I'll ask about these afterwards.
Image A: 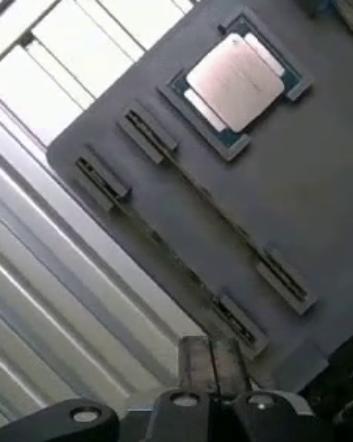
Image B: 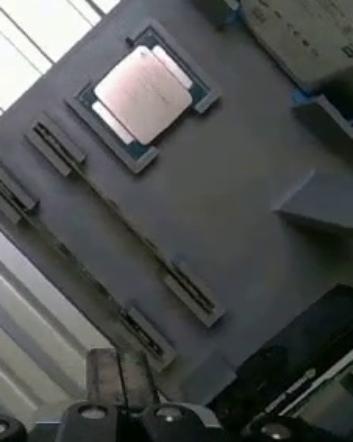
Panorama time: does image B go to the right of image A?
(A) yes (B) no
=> (A) yes
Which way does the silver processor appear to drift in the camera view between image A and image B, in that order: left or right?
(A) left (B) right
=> (A) left
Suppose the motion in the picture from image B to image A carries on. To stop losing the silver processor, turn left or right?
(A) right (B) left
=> (A) right
